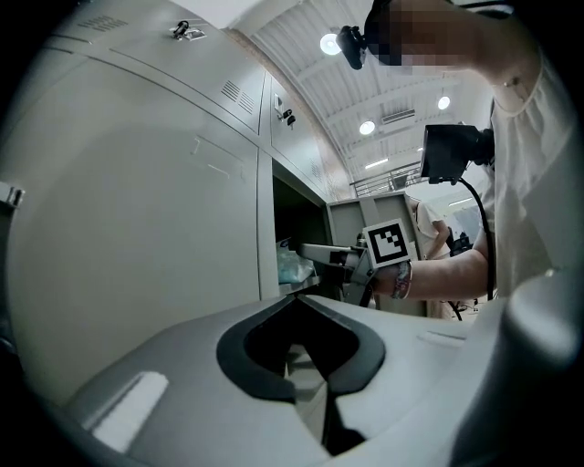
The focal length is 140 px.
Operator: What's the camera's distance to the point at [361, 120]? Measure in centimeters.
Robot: 354.1 cm
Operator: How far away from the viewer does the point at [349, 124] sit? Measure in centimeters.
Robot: 370.4 cm
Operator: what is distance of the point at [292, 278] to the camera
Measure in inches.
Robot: 11.1 in
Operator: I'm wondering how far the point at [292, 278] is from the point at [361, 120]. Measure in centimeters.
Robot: 548.8 cm
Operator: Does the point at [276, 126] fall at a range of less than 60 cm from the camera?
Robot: yes
